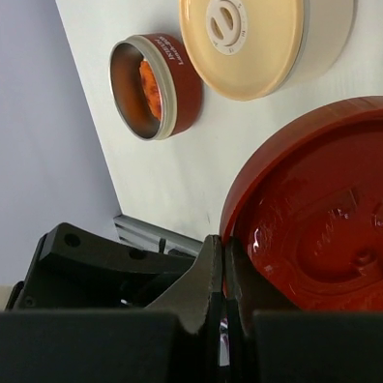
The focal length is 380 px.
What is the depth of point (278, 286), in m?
0.16
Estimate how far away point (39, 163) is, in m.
0.67
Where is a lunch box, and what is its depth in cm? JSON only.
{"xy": [254, 16], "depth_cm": 24.4}
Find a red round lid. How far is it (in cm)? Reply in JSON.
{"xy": [371, 220], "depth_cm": 15.3}
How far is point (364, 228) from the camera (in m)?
0.15
